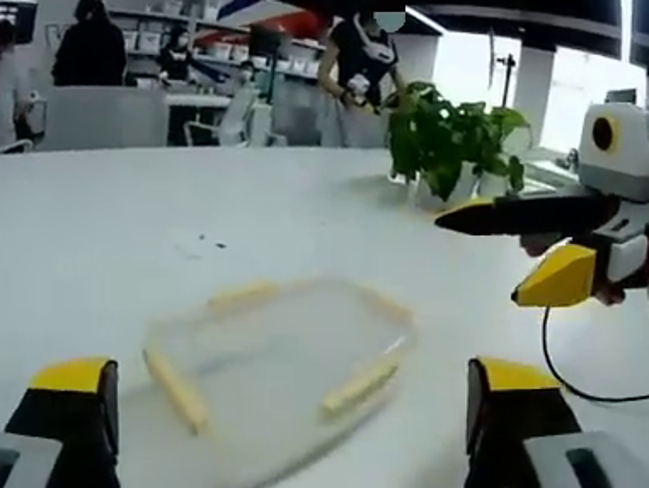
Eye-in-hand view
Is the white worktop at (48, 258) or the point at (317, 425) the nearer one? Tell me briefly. The point at (317, 425), by the look of it.
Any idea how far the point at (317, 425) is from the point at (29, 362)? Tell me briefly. Best guess: 23.1 cm.
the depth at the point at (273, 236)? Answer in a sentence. The point at (273, 236) sits about 53.0 cm away.
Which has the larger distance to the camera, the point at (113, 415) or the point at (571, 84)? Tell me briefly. The point at (571, 84), I'd say.
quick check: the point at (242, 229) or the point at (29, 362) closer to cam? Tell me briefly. The point at (29, 362), by the look of it.
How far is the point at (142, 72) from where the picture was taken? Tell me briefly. Roughly 425.7 cm from the viewpoint.
